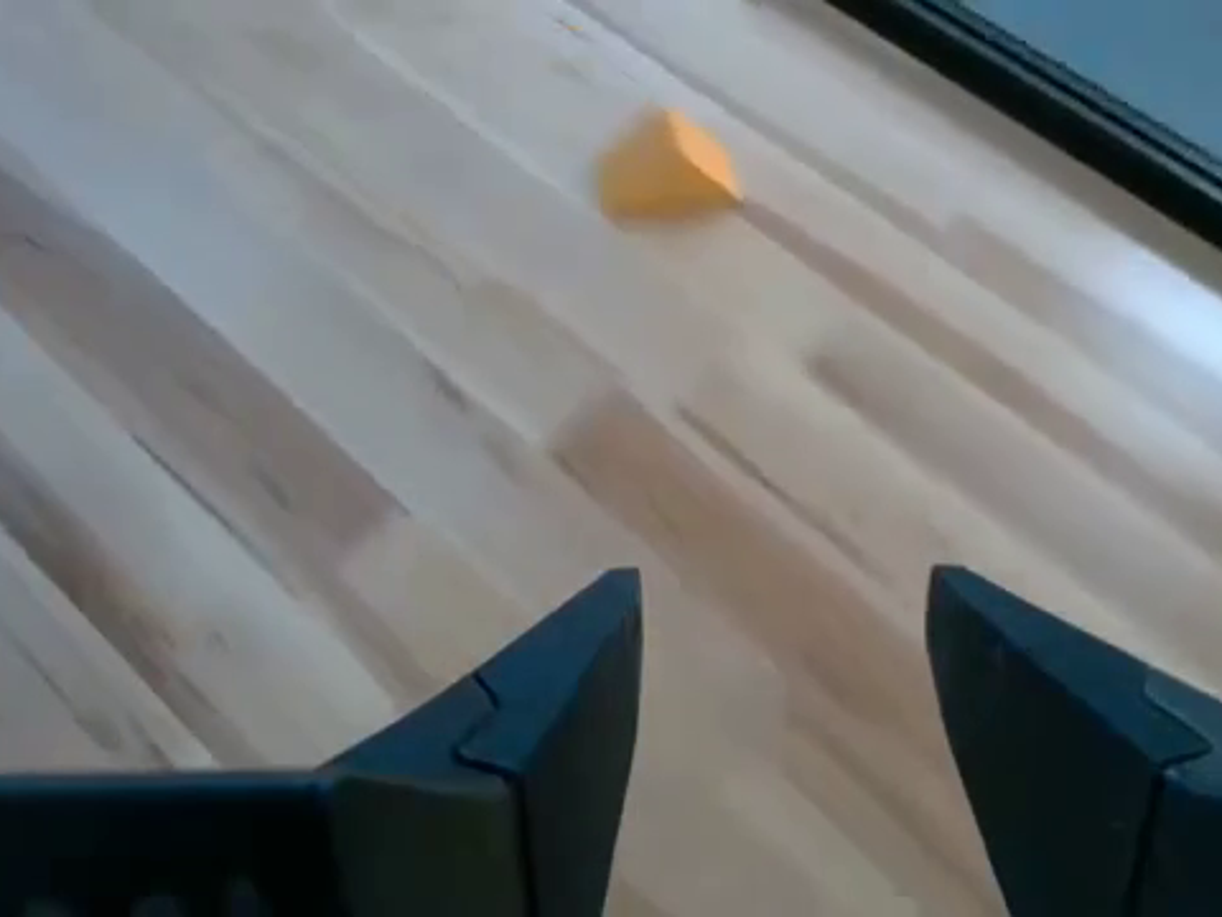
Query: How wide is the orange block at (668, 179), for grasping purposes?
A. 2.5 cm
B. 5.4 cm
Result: B
